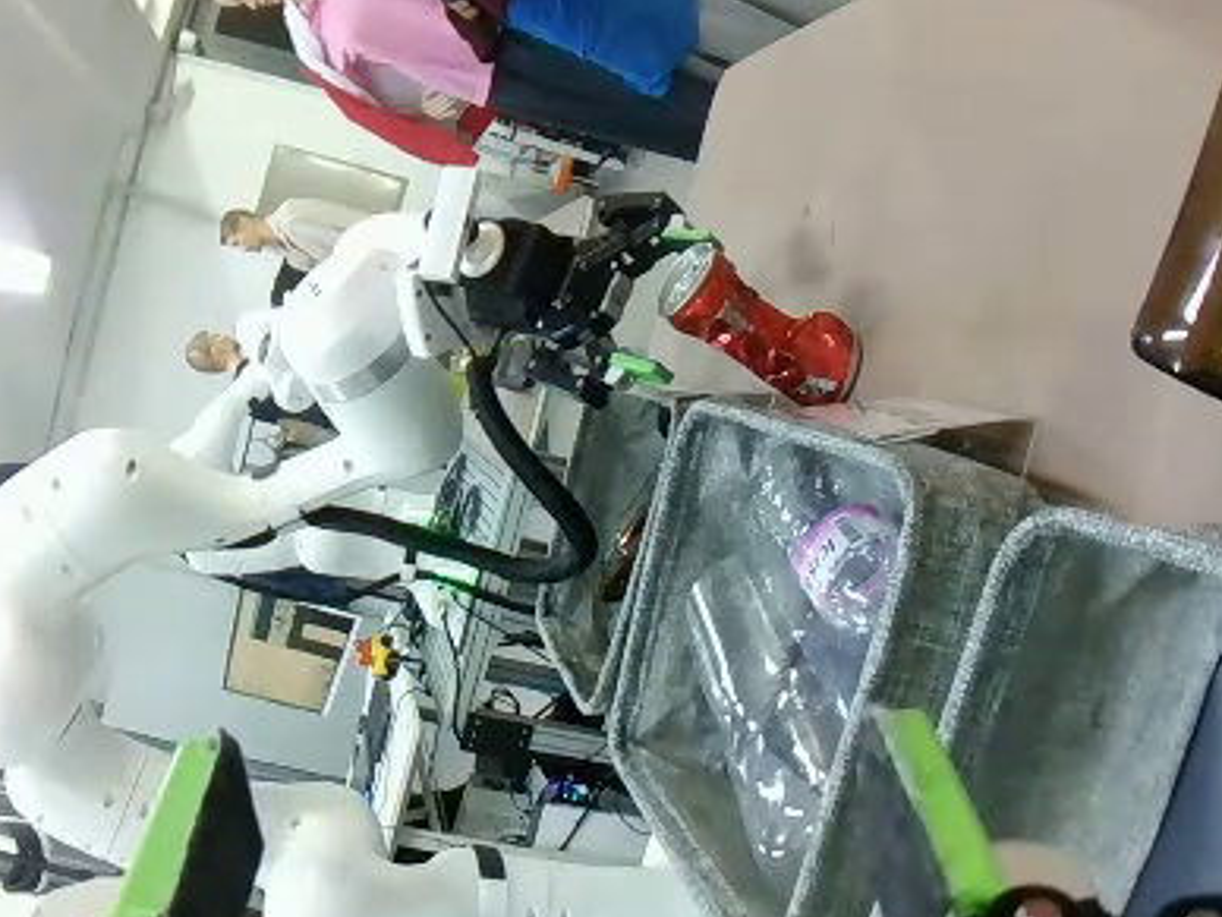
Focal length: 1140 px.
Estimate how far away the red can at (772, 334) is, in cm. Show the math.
Physical size ≈ 12.8 cm
Endpoints: (672, 276), (855, 382)
Apparent size = √((855 - 672)² + (382 - 276)²) = 211 px
Distance from the camera = focal length · physical size / apparent size = 1140 · 12.8 / 211 = 69.2 cm
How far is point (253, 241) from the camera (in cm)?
518.3
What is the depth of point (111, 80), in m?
4.904
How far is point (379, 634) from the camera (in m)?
2.892
